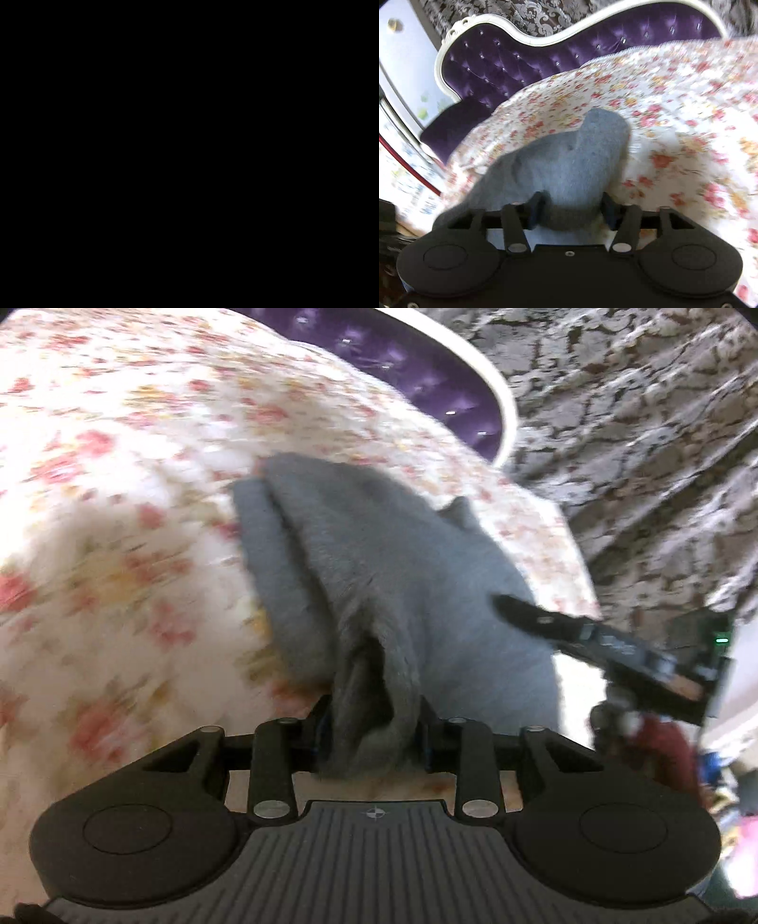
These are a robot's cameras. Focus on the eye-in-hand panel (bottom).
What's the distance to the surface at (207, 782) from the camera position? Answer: 69mm
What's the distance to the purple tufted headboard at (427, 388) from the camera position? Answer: 596mm
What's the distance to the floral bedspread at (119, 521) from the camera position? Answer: 138mm
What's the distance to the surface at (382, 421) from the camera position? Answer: 449mm
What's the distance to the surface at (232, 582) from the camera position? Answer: 166mm
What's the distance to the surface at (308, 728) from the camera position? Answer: 103mm
